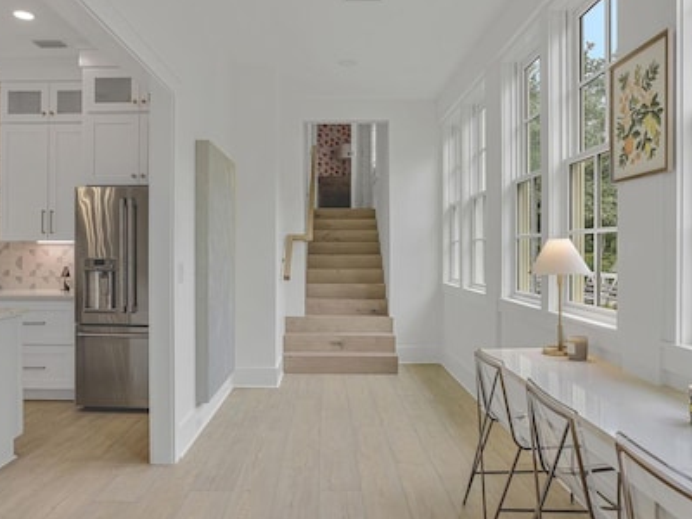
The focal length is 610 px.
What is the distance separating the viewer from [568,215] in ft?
11.8

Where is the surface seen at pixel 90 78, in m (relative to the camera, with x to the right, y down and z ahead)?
(-2.05, -1.45, 4.85)

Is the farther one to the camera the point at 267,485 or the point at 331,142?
the point at 331,142

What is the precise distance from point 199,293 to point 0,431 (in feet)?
4.74

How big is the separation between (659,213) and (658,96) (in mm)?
456

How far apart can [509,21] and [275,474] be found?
10.9ft

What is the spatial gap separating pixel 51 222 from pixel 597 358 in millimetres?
4383

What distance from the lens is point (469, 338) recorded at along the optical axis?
17.9ft

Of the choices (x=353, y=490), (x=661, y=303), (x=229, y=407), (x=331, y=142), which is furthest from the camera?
(x=331, y=142)

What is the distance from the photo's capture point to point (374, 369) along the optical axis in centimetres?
621

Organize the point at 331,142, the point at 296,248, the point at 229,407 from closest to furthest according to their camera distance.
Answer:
the point at 229,407, the point at 296,248, the point at 331,142

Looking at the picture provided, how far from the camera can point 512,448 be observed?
3.93 meters

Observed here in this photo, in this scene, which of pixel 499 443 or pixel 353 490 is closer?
pixel 353 490

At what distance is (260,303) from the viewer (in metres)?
5.66

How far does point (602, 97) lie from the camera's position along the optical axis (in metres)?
3.17

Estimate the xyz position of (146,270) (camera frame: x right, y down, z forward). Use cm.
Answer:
(-153, 9, 460)

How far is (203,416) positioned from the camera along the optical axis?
437cm

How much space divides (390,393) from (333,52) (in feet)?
9.89

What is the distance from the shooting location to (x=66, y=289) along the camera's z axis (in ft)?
17.4

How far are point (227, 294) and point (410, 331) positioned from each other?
258cm

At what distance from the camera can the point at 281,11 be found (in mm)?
4295

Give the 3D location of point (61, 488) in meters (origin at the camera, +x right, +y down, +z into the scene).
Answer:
(-1.53, 1.23, 3.21)

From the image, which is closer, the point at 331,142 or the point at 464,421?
the point at 464,421
